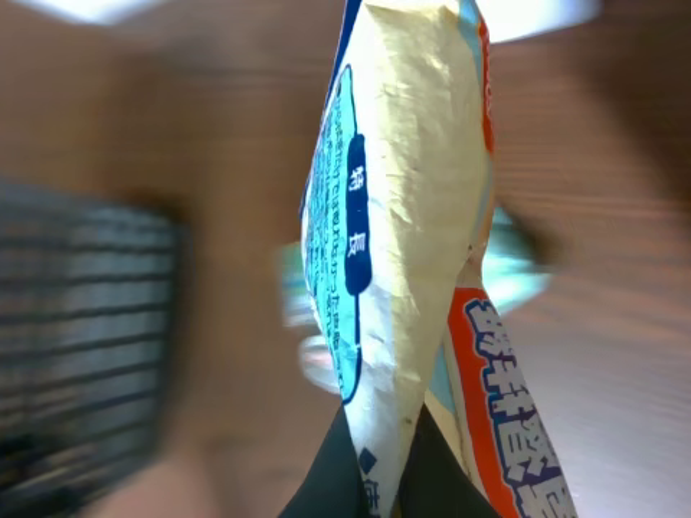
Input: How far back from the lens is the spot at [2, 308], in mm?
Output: 449
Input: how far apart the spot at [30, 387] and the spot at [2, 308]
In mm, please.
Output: 88
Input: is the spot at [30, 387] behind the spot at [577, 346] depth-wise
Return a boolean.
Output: true
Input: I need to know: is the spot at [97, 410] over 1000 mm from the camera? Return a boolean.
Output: false
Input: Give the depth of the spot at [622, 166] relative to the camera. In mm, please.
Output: 283
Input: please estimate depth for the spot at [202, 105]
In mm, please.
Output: 575
